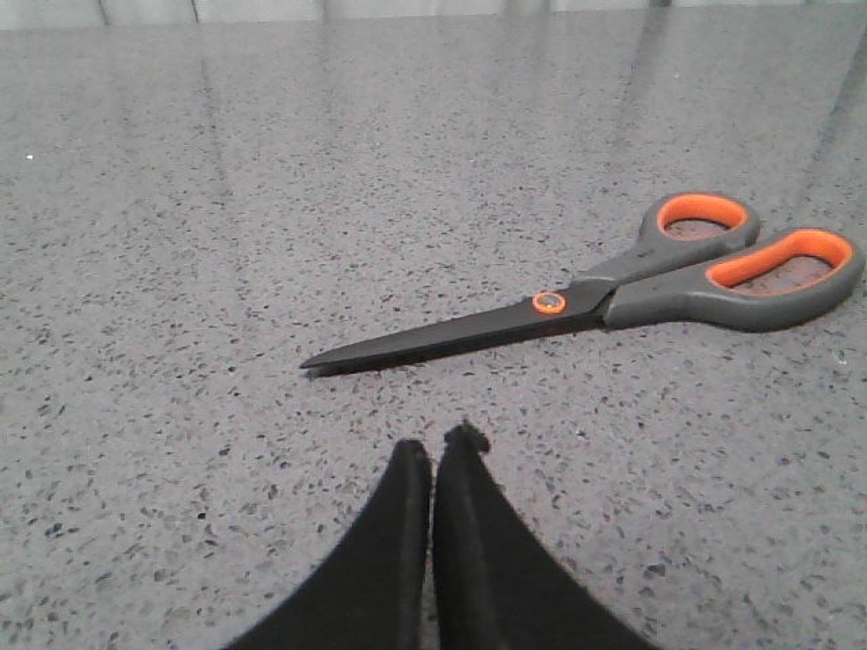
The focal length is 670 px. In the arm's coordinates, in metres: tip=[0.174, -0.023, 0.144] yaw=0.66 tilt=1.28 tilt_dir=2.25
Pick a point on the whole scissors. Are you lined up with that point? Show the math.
Whole scissors: pixel (595, 294)
Spot straight below the gripper: (432, 614)
Error right in the image ≈ 0.055 m
Error up in the image ≈ 0.107 m
Image right, in the arm's axes = (cos(yaw), sin(yaw)) = (cos(0.66), sin(0.66)) = (0.790, 0.613)
Image up, in the arm's axes = (-sin(yaw), cos(yaw)) = (-0.613, 0.790)
Move = error right * image right + error up * image up = 0.055 * (0.790, 0.613) + 0.107 * (-0.613, 0.790) = (-0.022, 0.118) m
New position = tip + move = (0.174, -0.023) + (-0.022, 0.118) = (0.152, 0.095) m
Length of the move = sqrt((-0.022)^2 + 0.118^2) = 0.120 m
Lined up (within 0.02 m)? 0.120 >= 0.02, so no
